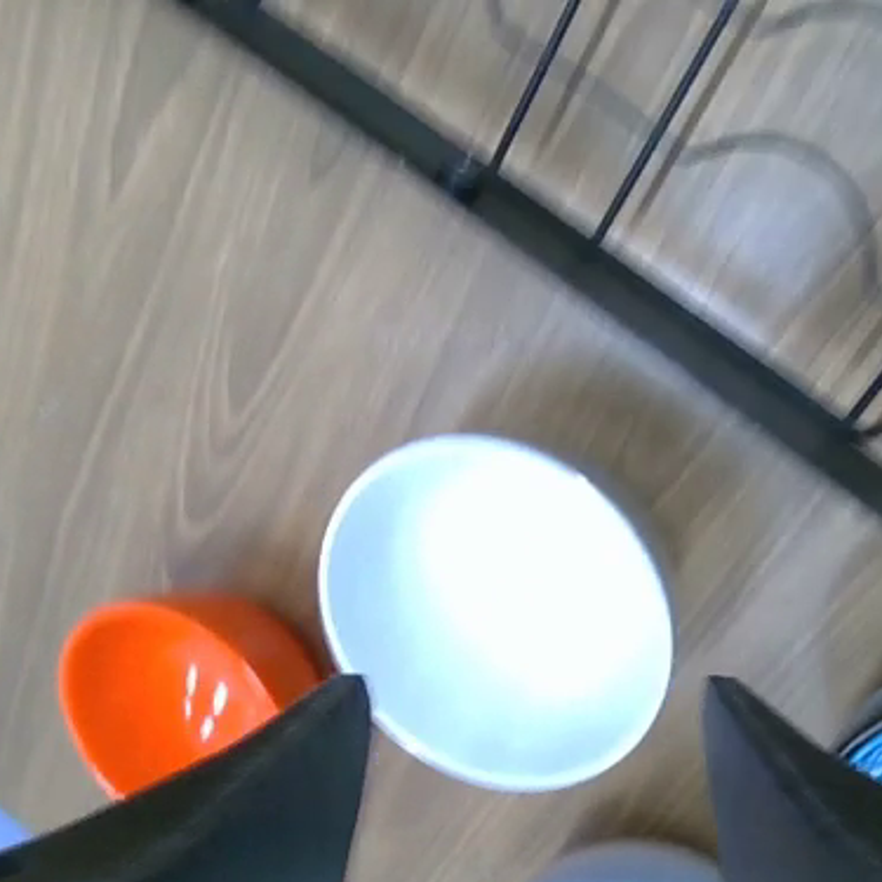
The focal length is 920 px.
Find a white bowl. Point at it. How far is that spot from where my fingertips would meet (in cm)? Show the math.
Where the fingertips would meet: at (533, 692), depth ≈ 14.9 cm
White bowl: at (490, 593), depth ≈ 32.9 cm
Forward = object depth - fingertip depth = 32.9 - 14.9 = 18.0 cm
Right of the fingertips ≈ -2.3 cm
Down from the fingertips ≈ -1.2 cm
Distance = sqrt(forward^2 + right^2 + down^2) = sqrt(18.0^2 + (-2.3)^2 + (-1.2)^2) = 18.2 cm
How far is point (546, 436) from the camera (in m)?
0.32
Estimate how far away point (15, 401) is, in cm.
39.4
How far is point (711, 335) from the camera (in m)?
0.24
